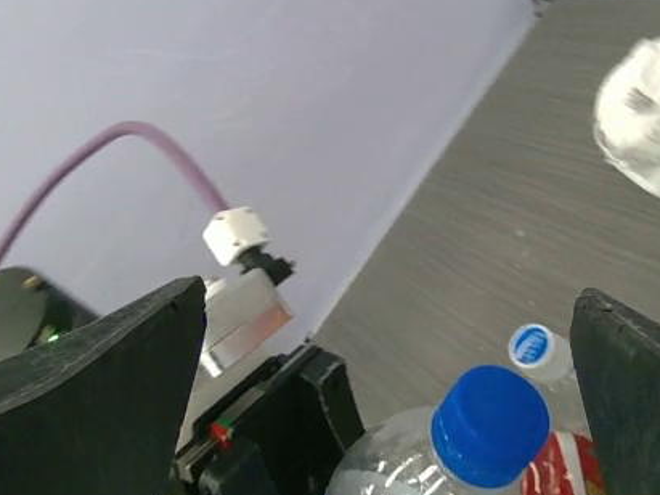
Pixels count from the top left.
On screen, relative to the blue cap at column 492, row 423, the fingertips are higher.
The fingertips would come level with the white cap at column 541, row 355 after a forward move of 98 millimeters.
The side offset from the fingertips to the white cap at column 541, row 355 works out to 89 millimeters to the right.
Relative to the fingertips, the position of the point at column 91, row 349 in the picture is lower.
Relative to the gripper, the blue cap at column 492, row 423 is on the right.
